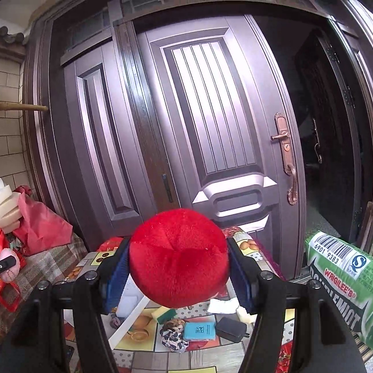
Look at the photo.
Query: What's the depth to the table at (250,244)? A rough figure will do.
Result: From the viewpoint of this photo, the table at (250,244) is 0.64 m away.
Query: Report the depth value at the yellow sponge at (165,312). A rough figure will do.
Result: The distance between the lens and the yellow sponge at (165,312) is 0.37 m.
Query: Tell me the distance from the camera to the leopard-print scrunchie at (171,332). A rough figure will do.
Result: The camera is separated from the leopard-print scrunchie at (171,332) by 0.29 m.
